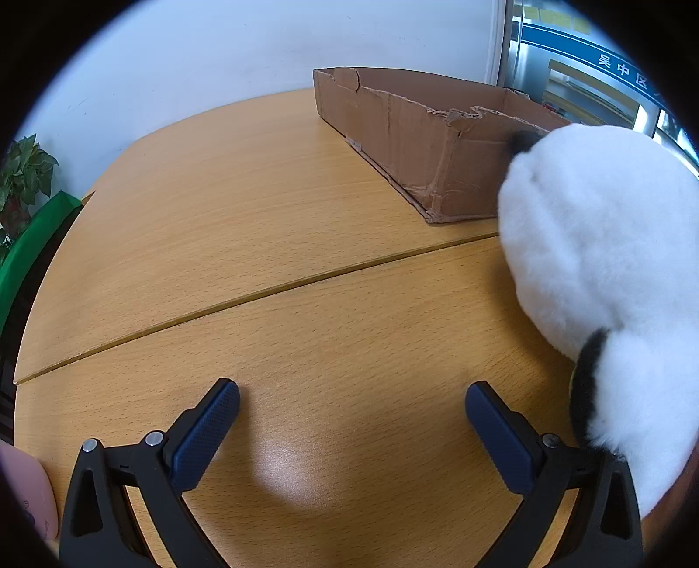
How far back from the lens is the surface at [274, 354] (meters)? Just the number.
0.136
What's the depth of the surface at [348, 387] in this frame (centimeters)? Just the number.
12.7
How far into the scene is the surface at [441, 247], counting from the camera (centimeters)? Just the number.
18.2
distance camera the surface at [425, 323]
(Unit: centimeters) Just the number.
14.8
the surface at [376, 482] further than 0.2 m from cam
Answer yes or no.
no
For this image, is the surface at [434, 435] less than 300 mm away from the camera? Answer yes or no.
yes
